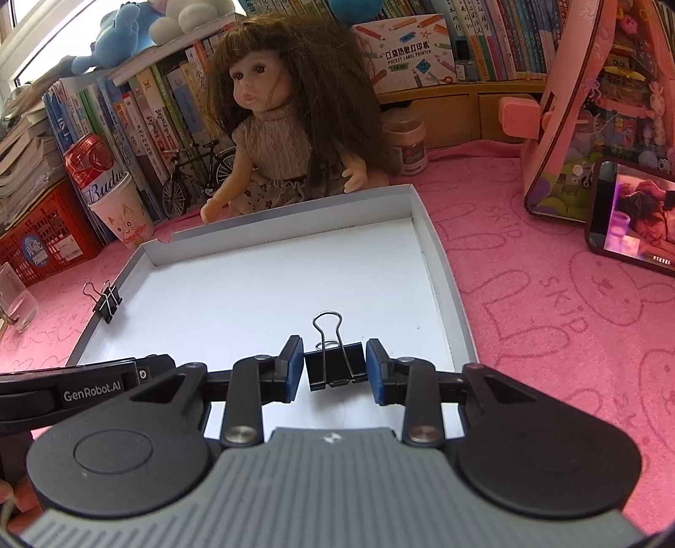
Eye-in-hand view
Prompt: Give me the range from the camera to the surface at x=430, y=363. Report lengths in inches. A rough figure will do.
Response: around 4 inches

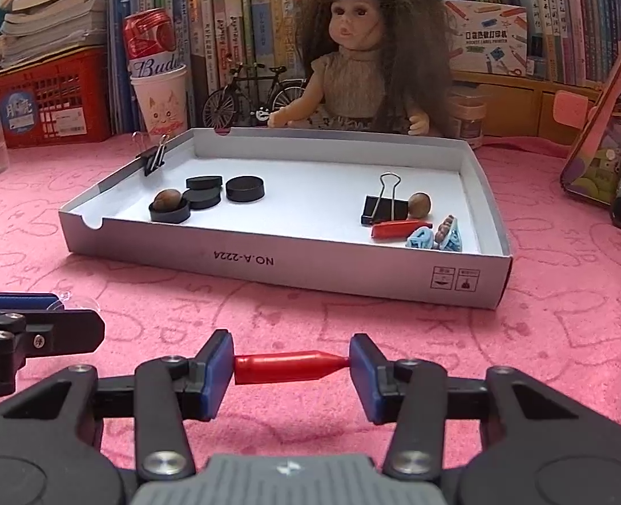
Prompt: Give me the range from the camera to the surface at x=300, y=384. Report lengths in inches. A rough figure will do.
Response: around 8 inches

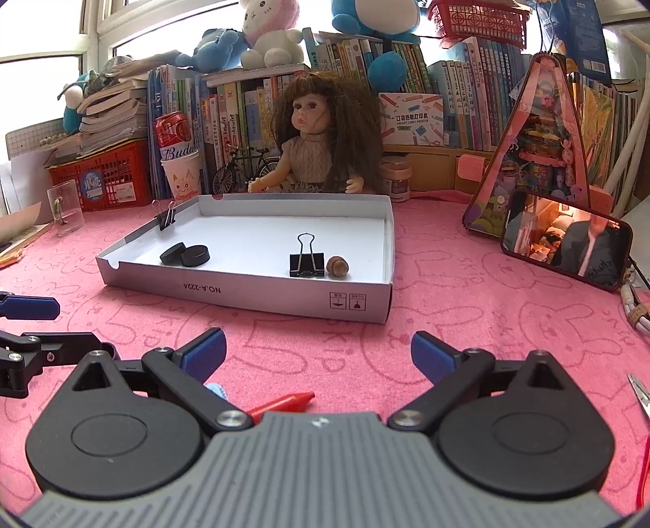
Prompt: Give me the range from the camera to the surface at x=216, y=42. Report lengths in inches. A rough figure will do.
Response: around 20 inches

